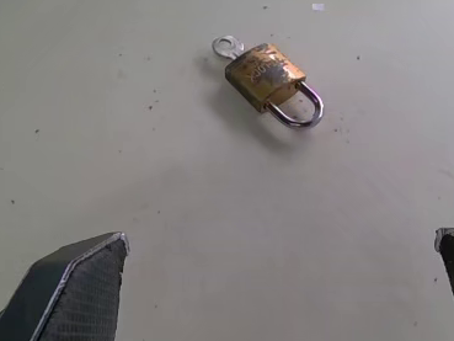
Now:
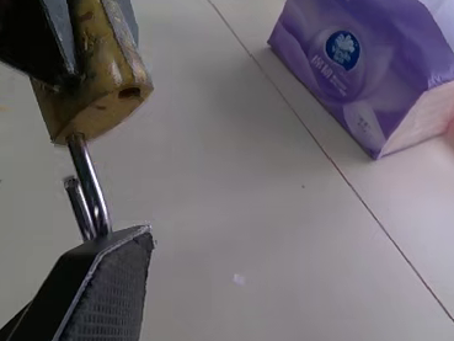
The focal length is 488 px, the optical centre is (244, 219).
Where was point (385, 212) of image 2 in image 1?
out of view
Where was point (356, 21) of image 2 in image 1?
out of view
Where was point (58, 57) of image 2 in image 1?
moved
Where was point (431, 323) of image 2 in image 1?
out of view
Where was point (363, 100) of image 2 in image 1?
out of view
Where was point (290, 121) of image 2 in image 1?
out of view
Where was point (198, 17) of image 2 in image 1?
out of view
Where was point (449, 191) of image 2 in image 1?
out of view
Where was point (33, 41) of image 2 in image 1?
moved
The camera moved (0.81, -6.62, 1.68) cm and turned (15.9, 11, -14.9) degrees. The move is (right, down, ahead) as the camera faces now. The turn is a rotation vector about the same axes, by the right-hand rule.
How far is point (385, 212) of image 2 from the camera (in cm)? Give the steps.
In image 1: out of view, so can't triangulate
Depth by eye ≈ 28.7 cm
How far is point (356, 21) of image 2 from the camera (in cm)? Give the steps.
In image 1: out of view, so can't triangulate
Depth by eye ≈ 28.6 cm
